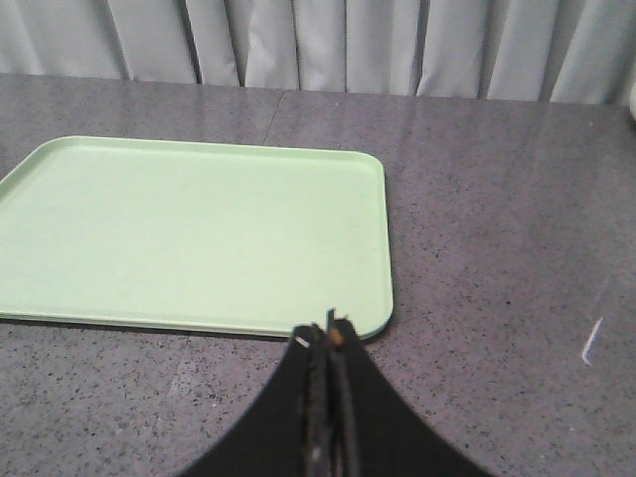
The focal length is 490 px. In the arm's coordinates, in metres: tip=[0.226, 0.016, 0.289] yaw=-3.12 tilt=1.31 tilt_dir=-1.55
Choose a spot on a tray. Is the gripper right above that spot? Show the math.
Tray: pixel (126, 233)
Spot straight below the gripper: below the image
Gap right in the image ≈ -0.171 m
Gap up in the image ≈ 0.271 m
Image right, in the arm's axes = (cos(yaw), sin(yaw)) = (cos(-3.12), sin(-3.12)) = (-1.000, -0.022)
Image up, in the arm's axes = (-sin(yaw), cos(yaw)) = (0.022, -1.000)
Move = gap right * image right + gap up * image up = -0.171 * (-1.000, -0.022) + 0.271 * (0.022, -1.000) = (0.177, -0.267) m
New position = tip + move = (0.226, 0.016) + (0.177, -0.267) = (0.403, -0.251) m
Length of the move = sqrt(0.177^2 + (-0.267)^2) = 0.320 m
Lined up (within 0.02 m)? 0.320 >= 0.02, so no
